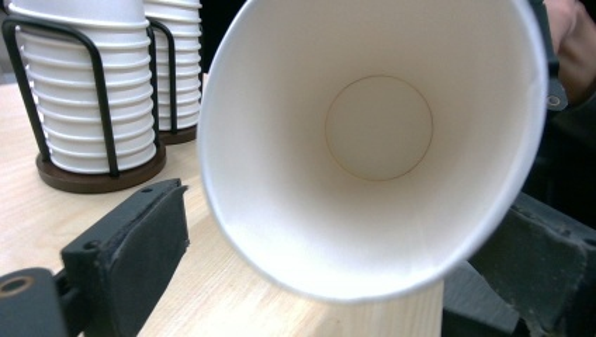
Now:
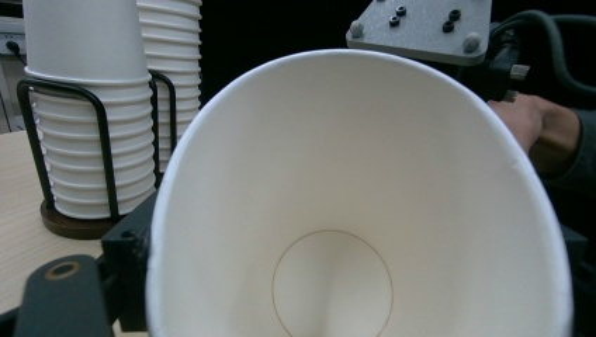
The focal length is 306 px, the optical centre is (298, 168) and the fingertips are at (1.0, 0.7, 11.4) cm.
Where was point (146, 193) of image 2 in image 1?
[147, 148]
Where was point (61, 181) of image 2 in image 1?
[56, 133]
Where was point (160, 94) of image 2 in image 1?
[159, 45]
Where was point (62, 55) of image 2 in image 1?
out of view
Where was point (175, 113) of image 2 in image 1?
[174, 66]
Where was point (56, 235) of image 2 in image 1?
[54, 188]
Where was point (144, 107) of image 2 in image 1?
[141, 56]
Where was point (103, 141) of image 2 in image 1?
[99, 90]
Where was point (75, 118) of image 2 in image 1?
[67, 63]
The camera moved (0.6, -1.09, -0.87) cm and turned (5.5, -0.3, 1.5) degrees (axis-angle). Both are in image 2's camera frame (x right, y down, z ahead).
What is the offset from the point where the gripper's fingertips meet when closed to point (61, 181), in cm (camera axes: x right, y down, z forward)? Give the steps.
In image 1: (56, 133)
Lens distortion: small, but the parallax is too slight for a reliable depth
Depth by eye ≈ 25.3 cm
Right of the camera ≈ -19.8 cm
Down from the camera ≈ 1.1 cm
Offset = (right, down, depth) − fingertips = (-19.8, 1.1, 25.3) − (1.0, 0.7, 11.4) = (-20.8, 0.4, 13.9) cm
Is that point where the fingertips would close? no
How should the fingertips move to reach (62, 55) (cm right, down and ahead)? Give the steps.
In image 1: out of view, so can't triangulate
Depth by eye ≈ 21.7 cm
Right of the camera ≈ -16.9 cm
Down from the camera ≈ -8.2 cm
Offset = (right, down, depth) − fingertips = (-16.9, -8.2, 21.7) − (1.0, 0.7, 11.4) = (-17.9, -8.9, 10.3) cm
Is that point where the fingertips would close? no
